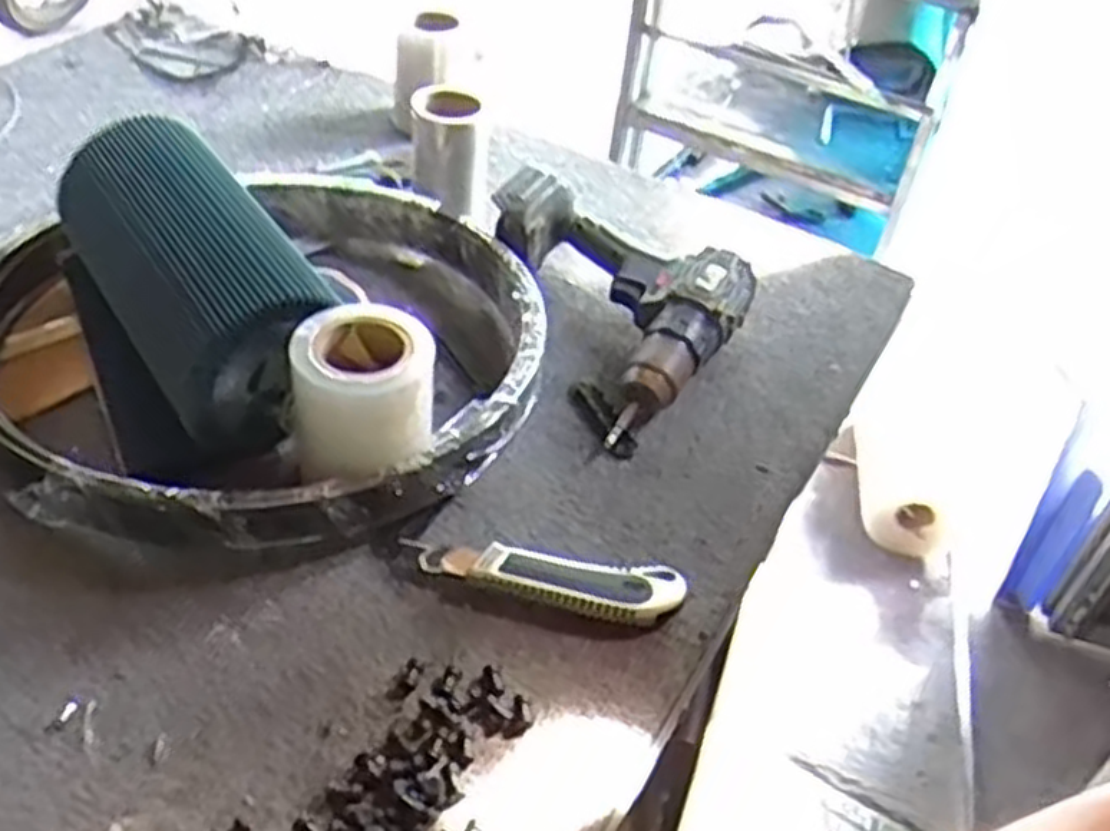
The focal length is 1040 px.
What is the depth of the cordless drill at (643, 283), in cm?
77.5
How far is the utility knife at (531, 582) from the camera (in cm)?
60.3
